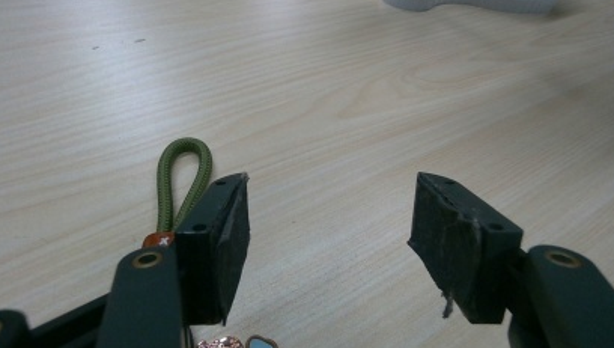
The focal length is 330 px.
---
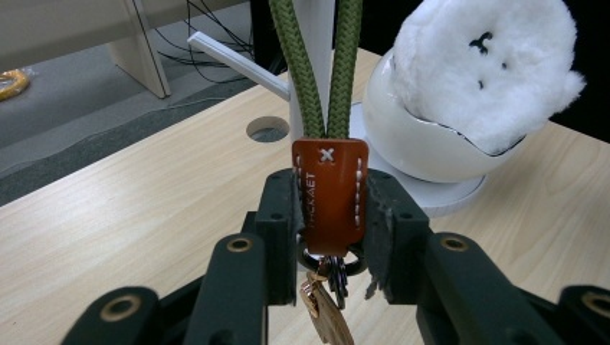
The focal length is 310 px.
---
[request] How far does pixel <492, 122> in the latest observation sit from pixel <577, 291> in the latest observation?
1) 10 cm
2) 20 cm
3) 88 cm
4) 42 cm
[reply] 2)
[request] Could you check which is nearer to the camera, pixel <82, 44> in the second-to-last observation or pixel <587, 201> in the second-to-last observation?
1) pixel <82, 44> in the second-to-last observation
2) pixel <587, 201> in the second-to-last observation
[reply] 2)
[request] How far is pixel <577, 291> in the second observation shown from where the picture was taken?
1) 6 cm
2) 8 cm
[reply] 1)
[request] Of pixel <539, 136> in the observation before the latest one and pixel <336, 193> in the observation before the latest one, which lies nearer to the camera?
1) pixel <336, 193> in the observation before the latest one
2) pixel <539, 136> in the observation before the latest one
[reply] 1)
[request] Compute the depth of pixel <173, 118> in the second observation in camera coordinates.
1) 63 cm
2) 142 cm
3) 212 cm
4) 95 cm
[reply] 2)
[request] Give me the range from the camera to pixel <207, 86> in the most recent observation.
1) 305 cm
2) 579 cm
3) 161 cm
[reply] 3)
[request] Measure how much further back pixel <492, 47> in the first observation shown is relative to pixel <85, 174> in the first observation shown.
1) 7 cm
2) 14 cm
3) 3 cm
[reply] 2)
